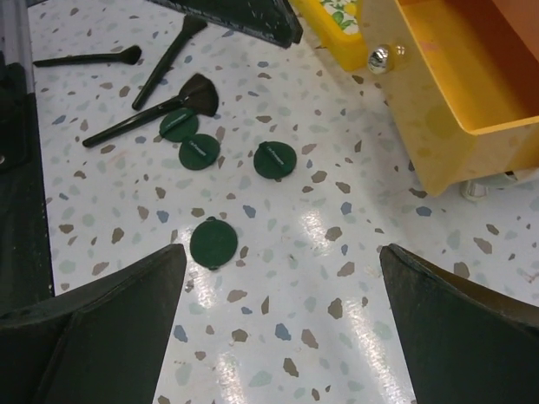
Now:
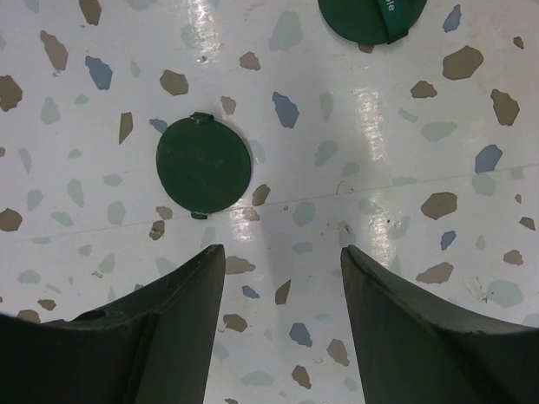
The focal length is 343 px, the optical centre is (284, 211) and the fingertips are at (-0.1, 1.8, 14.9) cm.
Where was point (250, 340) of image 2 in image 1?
[251, 346]
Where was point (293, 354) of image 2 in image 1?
[281, 349]
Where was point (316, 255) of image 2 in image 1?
[279, 276]
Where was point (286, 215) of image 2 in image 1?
[259, 258]
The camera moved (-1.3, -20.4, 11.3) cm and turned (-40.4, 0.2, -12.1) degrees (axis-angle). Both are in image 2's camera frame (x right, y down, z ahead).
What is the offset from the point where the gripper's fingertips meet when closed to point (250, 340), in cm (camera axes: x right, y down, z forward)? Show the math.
Same point in image 1: (251, 346)
Lens distortion: small
Corrected for the turn = (251, 346) rotated by (40.4, -0.2, 12.1) degrees = (249, 85)
Disparity in y = 85 − 340 = -255 px
Pixels from centre = 85 − 211 = -126 px
Depth = (focal length × move down − pixels from centre × move ahead) ÷ disparity = (343 × (-20.4) − (-126) × 11.3) ÷ (-255) = (-6997.2 − (-1423.8)) ÷ (-255) = -5573.4 ÷ (-255) = 21.9 cm
Right of the camera = (x − centre x) × depth ÷ focal length = (250 − 284) × 21.9 ÷ 343 = -2.2 cm
Down from the camera = (y − centre y) × depth ÷ focal length = (340 − 211) × 21.9 ÷ 343 = 8.2 cm
From the fingertips = (right, down, depth) − fingertips = (-2.2, 8.2, 21.9) − (-0.1, 1.8, 14.9) = (-2.1, 6.4, 7.0) cm
Between the fingers? no
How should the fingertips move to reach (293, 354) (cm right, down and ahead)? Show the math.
Same point in image 1: (281, 349)
Lens distortion: small
Corrected for the turn = (281, 349) rotated by (40.4, -0.2, 12.1) degrees = (278, 94)
Disparity in y = 94 − 354 = -260 px
Pixels from centre = 94 − 211 = -117 px
Depth = (focal length × move down − pixels from centre × move ahead) ÷ disparity = (343 × (-20.4) − (-117) × 11.3) ÷ (-260) = (-6997.2 − (-1322.1)) ÷ (-260) = -5675.1 ÷ (-260) = 21.8 cm
Right of the camera = (x − centre x) × depth ÷ focal length = (293 − 284) × 21.8 ÷ 343 = 0.6 cm
Down from the camera = (y − centre y) × depth ÷ focal length = (354 − 211) × 21.8 ÷ 343 = 9.1 cm
From the fingertips = (right, down, depth) − fingertips = (0.6, 9.1, 21.8) − (-0.1, 1.8, 14.9) = (0.7, 7.3, 6.9) cm
Between the fingers? no
